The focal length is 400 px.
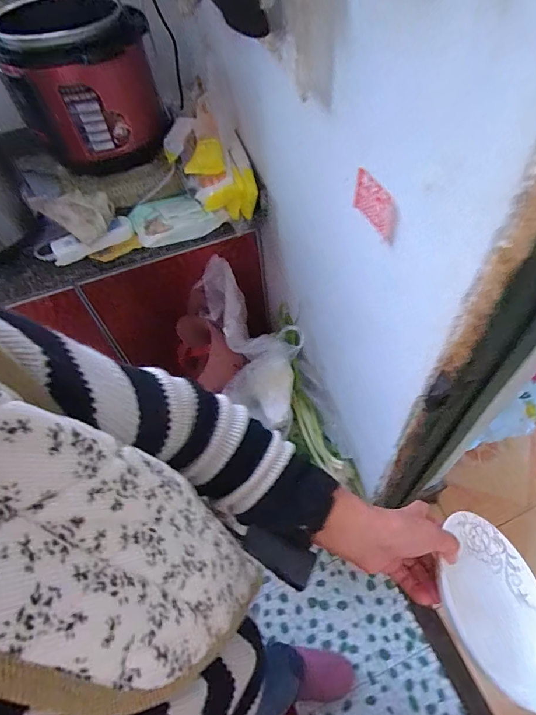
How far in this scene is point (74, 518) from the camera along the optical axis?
0.589 feet

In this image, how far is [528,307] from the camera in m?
0.363

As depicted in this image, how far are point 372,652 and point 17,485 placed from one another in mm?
1231

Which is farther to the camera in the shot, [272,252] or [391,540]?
[272,252]

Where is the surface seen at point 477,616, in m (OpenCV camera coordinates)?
(0.222, 0.275, 0.396)

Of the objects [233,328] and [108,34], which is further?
[233,328]

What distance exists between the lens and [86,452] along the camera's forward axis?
0.626 ft

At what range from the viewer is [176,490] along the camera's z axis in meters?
0.245

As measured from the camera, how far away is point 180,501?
0.248m

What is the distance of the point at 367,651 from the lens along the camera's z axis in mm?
1048

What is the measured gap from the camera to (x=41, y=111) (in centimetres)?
85.2

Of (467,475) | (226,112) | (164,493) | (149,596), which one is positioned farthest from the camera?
(467,475)

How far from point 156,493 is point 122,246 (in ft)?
2.517

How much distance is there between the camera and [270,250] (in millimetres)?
1003

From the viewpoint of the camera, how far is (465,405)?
1.687ft

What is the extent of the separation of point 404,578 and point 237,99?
914 mm

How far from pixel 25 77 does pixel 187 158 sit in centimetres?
30.5

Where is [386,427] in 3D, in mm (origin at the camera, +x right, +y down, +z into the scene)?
(270, 160, 880)

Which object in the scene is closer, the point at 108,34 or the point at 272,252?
the point at 108,34

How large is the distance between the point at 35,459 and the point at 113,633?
9.5 centimetres

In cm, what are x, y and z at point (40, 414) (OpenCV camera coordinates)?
(-10.0, 2.6, 17.7)

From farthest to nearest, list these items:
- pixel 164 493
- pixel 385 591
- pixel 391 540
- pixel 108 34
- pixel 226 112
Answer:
pixel 385 591, pixel 226 112, pixel 108 34, pixel 391 540, pixel 164 493

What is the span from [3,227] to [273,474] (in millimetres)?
806
